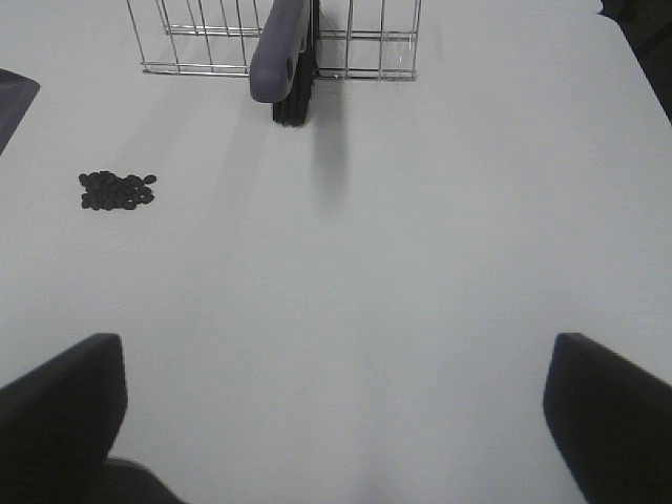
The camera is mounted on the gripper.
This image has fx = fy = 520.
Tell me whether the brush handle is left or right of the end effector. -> left
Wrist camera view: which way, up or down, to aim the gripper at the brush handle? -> up
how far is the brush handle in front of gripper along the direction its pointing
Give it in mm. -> 305 mm
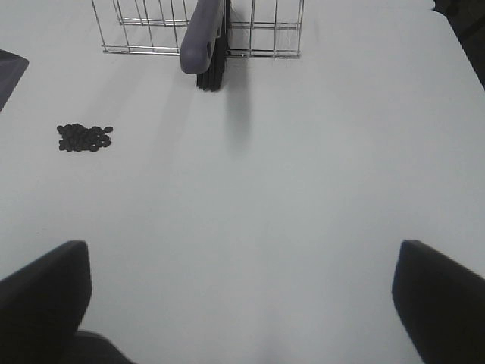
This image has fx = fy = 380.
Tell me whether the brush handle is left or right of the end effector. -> left
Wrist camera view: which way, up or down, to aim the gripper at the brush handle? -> up
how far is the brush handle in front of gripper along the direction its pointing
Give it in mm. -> 306 mm
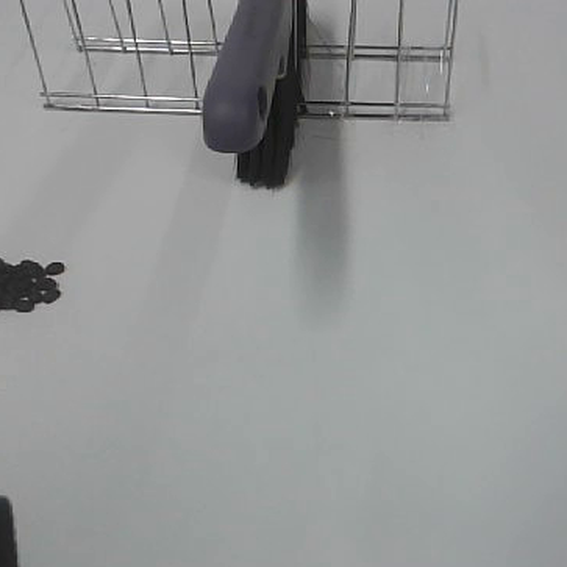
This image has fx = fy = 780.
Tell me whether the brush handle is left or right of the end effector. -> left
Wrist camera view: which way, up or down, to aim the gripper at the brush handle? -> up
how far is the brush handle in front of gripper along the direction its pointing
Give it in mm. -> 290 mm
